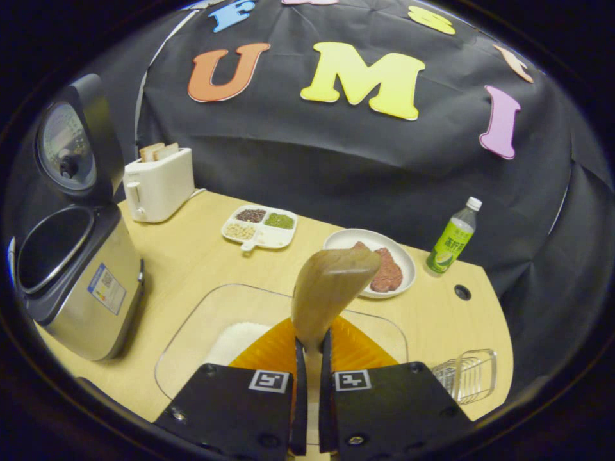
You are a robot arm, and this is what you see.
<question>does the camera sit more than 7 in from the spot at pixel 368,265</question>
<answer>no</answer>
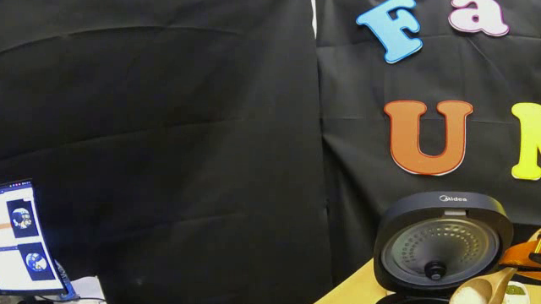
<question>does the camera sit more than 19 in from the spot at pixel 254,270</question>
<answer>yes</answer>
